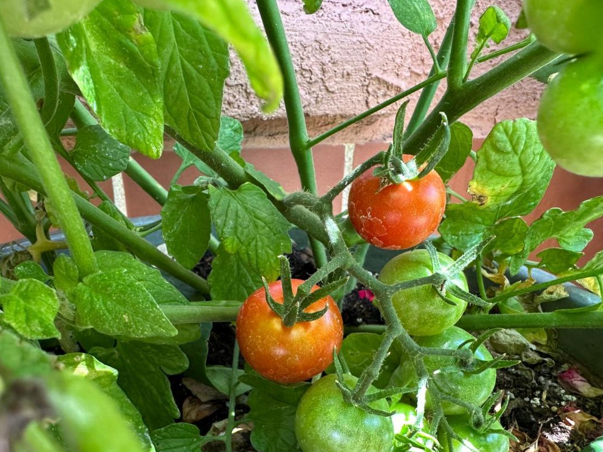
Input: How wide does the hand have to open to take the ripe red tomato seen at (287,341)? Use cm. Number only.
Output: 3.2
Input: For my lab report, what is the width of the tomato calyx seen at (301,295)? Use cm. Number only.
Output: 2.4
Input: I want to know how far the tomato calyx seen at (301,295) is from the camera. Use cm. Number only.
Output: 22.2
